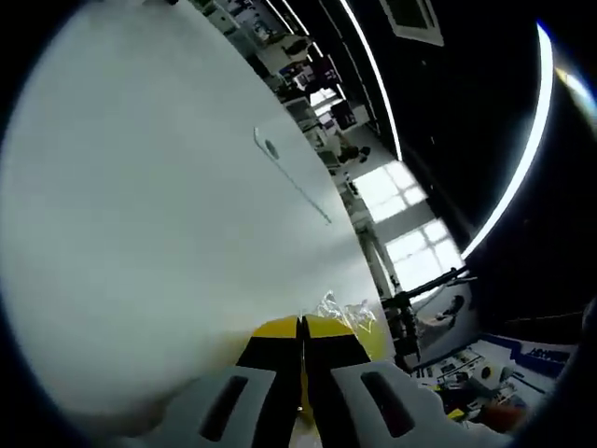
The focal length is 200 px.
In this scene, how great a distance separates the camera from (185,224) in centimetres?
10.6

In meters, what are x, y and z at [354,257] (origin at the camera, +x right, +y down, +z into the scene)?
(0.166, 0.103, 0.605)

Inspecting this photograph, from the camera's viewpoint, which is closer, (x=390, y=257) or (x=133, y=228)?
(x=133, y=228)

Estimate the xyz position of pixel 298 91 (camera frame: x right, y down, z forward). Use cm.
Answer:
(-4.5, -176.0, 220.6)

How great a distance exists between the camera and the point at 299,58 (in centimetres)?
182.8

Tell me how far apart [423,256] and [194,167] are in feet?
16.944

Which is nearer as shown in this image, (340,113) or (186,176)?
(186,176)

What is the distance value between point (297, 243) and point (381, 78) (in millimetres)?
4545

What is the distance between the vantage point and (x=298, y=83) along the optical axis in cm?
256.7

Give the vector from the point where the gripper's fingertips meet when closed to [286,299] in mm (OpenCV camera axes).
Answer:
(-12, 18, 47)

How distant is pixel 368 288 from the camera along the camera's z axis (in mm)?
602

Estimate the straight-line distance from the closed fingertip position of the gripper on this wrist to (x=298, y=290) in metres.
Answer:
0.076

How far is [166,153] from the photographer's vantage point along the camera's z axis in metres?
0.108

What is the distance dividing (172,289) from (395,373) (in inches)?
4.08

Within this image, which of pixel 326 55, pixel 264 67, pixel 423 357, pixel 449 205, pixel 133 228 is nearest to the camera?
pixel 133 228

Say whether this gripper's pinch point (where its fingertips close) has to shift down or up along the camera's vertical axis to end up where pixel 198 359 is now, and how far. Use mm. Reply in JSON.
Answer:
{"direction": "down", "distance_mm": 17}

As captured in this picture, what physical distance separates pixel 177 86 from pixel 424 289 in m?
1.206

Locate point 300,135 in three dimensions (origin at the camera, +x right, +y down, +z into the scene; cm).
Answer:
(-0.7, -39.7, 82.5)

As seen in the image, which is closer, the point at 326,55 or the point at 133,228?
the point at 133,228

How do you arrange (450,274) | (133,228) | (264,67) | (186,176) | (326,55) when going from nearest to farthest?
1. (133,228)
2. (186,176)
3. (450,274)
4. (264,67)
5. (326,55)

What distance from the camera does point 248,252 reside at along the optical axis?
154mm

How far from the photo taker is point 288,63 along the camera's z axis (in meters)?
1.870

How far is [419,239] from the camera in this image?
439.7 cm

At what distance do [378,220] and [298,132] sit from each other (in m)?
4.740

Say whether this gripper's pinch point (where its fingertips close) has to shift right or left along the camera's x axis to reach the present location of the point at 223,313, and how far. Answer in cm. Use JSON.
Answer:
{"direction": "left", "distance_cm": 4.5}

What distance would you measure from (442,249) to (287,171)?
16.802 feet

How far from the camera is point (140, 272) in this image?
0.067 meters
